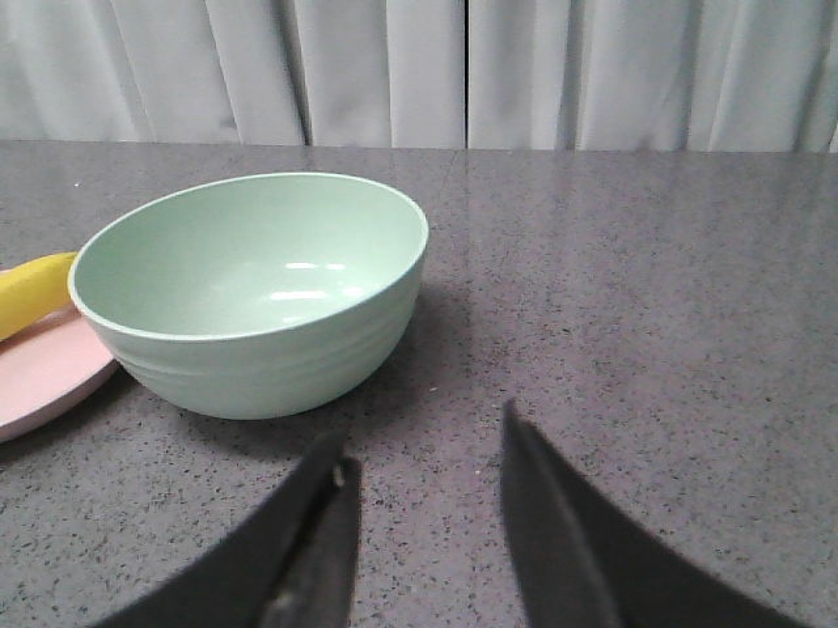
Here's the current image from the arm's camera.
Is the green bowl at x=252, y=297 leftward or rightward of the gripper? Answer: left
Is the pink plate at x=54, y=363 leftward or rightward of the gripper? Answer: left
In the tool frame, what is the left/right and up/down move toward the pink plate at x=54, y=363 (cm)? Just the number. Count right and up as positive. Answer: (-24.8, -12.4)
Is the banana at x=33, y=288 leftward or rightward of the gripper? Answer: left
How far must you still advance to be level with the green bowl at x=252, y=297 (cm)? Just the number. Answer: 33.3
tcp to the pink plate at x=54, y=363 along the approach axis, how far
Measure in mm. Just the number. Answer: 296
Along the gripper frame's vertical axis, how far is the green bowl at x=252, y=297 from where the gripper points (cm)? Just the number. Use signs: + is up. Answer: -9.0
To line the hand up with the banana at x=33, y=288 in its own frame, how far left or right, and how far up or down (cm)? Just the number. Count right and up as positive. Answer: (-27.3, -8.2)
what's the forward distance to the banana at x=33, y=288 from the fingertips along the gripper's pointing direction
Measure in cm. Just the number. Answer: 32.9
